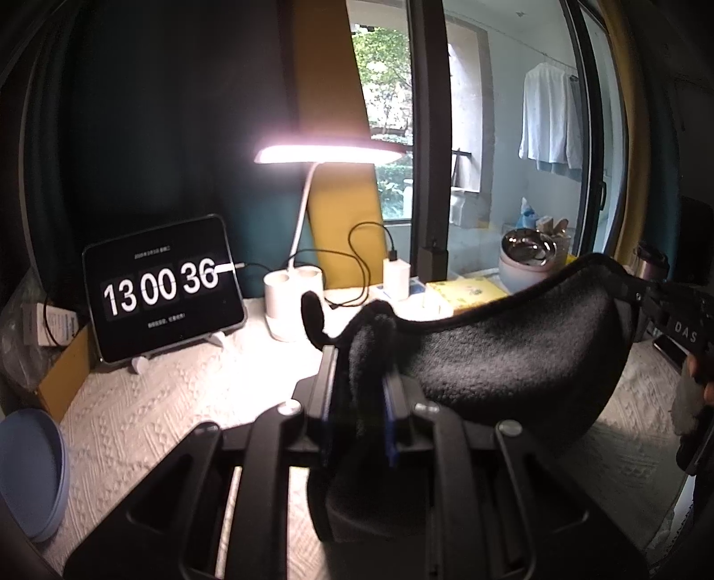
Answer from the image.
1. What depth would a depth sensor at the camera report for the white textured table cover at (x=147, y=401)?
The camera is separated from the white textured table cover at (x=147, y=401) by 23.8 centimetres.
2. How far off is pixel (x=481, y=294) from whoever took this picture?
From the lens, pixel (x=481, y=294) is about 39.0 centimetres away.
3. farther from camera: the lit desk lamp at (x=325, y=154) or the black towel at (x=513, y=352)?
Given the lit desk lamp at (x=325, y=154) and the black towel at (x=513, y=352), the farther one from the lens is the lit desk lamp.
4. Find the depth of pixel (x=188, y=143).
Relative to the camera, pixel (x=188, y=143) sits at a depth of 31.5 centimetres.
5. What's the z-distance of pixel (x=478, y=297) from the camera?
The depth of pixel (x=478, y=297) is 38.1 centimetres.
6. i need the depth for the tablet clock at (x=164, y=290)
The tablet clock at (x=164, y=290) is at a depth of 32.7 centimetres.
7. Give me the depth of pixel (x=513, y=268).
From where the picture was taken, pixel (x=513, y=268) is about 44.8 centimetres away.
